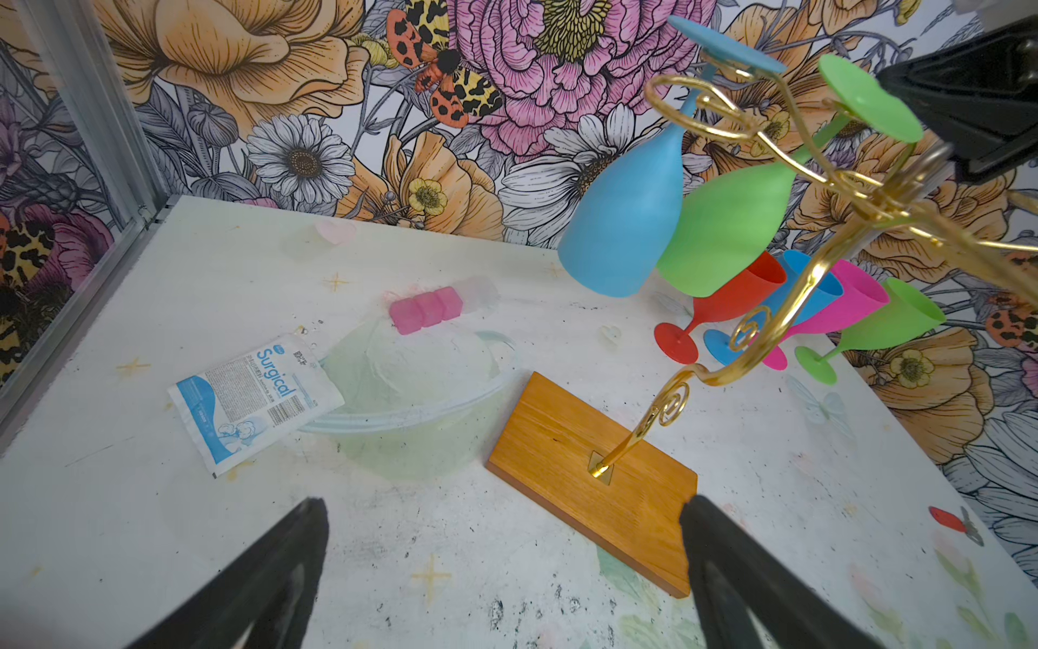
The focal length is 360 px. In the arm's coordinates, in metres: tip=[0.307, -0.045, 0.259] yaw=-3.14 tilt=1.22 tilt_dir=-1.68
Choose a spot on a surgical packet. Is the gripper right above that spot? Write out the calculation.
Surgical packet: pixel (264, 393)
Going straight down, the gripper lands at: (411, 614)
Offset right in the image ≈ -0.163 m
Offset up in the image ≈ 0.152 m
Image right, in the arm's axes = (cos(yaw), sin(yaw)) = (cos(-3.14), sin(-3.14)) = (-1.000, -0.002)
Image up, in the arm's axes = (-sin(yaw), cos(yaw)) = (0.002, -1.000)
Move = offset right · image right + offset up · image up = -0.163 · (-1.000, -0.002) + 0.152 · (0.002, -1.000) = (0.163, -0.152) m
Target = tip + move = (0.307, -0.045) + (0.163, -0.152) = (0.470, -0.197) m
Distance to move = √(0.163² + (-0.152)²) = 0.223 m
Lined up (within 0.02 m)? 0.223 ≥ 0.02, so no
